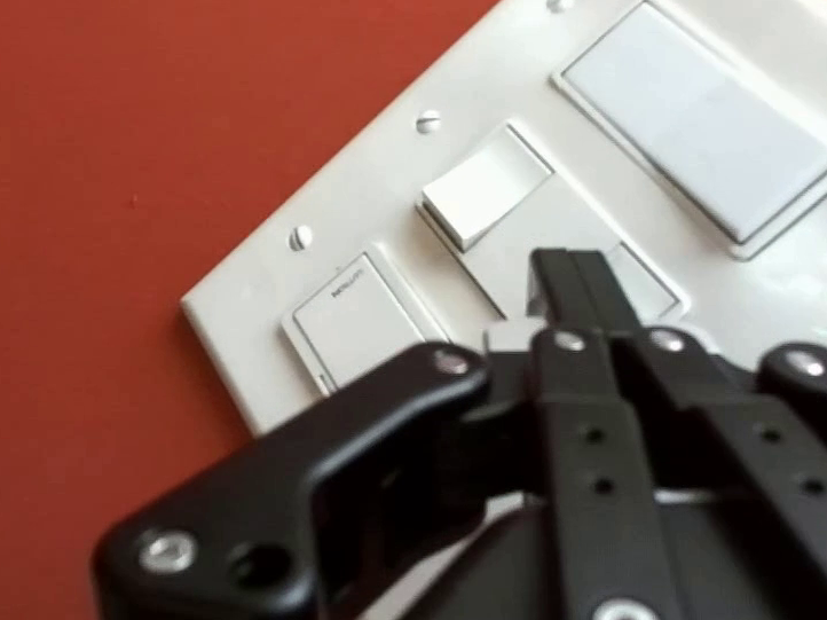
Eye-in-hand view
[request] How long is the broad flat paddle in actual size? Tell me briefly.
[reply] Around 2.4 in long.
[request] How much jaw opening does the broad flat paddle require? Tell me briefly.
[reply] The broad flat paddle: about 1.2 in.
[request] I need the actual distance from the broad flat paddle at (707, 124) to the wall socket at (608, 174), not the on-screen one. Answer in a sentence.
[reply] It comes to 0.9 in.
